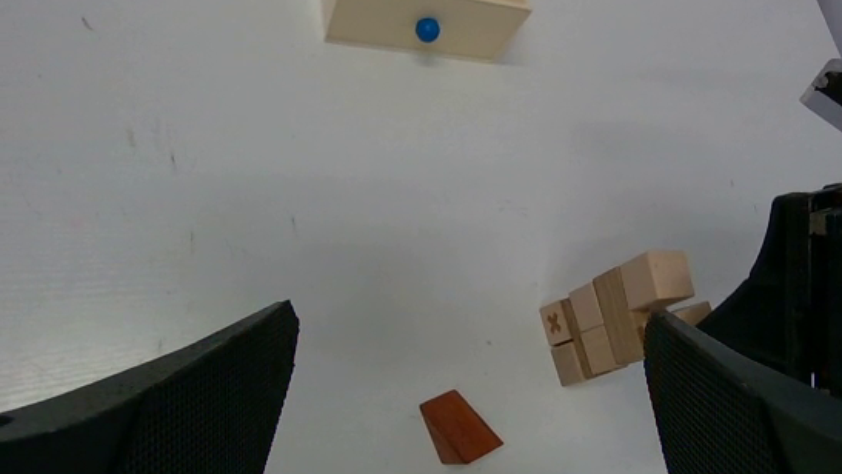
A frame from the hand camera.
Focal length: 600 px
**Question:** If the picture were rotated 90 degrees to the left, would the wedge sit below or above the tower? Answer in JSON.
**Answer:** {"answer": "below"}

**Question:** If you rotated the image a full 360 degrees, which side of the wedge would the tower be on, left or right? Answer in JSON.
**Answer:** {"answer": "right"}

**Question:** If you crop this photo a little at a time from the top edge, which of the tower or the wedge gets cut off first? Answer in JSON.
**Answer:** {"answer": "the tower"}

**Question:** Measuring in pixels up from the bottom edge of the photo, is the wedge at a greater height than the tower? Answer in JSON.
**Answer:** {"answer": "no"}

